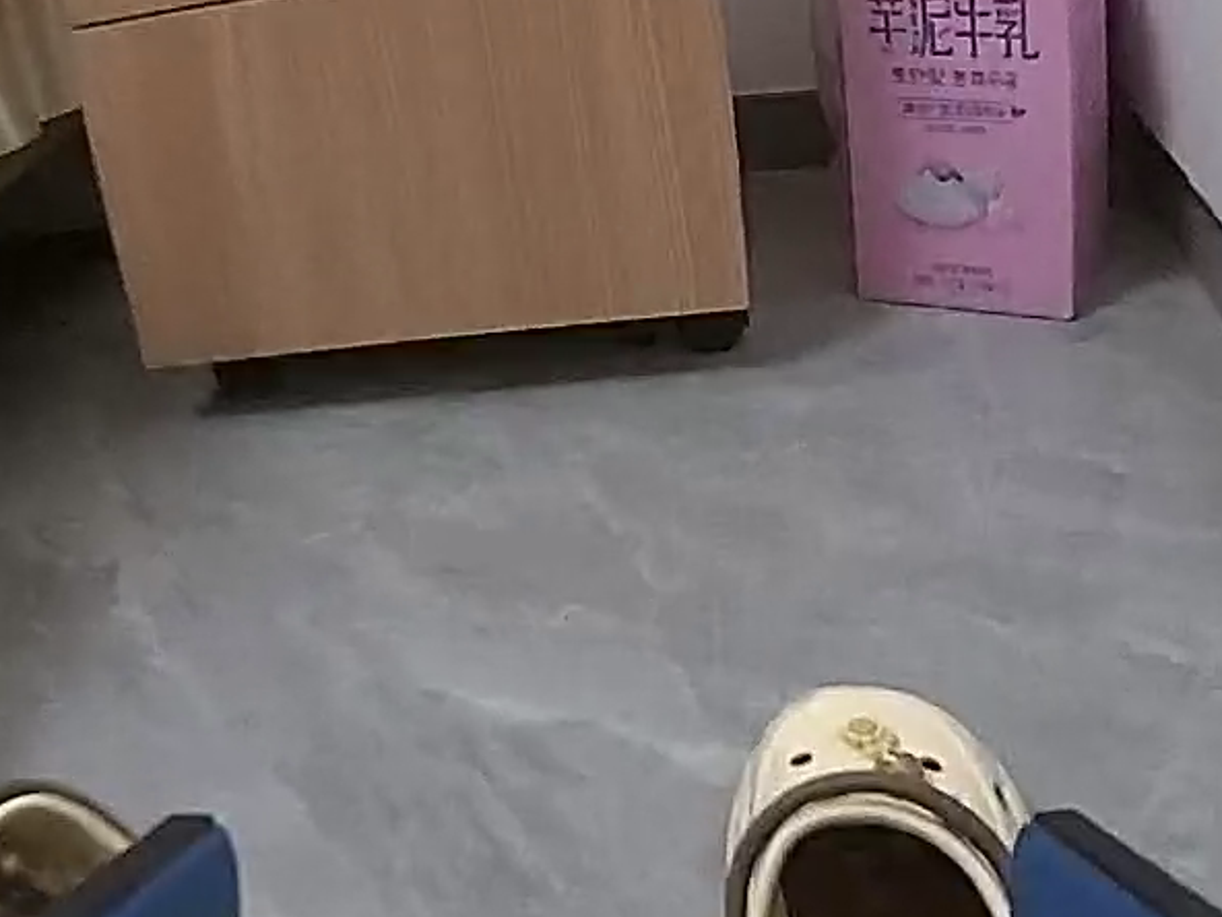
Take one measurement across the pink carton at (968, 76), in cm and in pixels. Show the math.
Real span ≈ 17.1 cm
Endpoints: (842, 79), (1105, 74)
Span in pixels = sqrt((1105 - 842)^2 + (79 - 74)^2) = 263 px
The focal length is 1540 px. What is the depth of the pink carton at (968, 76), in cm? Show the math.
Distance = focal length * real span / span in pixels = 1540 * 17.1 / 263 = 100.1 cm
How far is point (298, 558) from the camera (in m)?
0.817
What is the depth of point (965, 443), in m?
0.835
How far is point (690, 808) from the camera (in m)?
0.610
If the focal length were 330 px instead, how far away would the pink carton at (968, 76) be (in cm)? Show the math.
Distance = focal length * real span / span in pixels = 330 * 17.1 / 263 = 21.5 cm
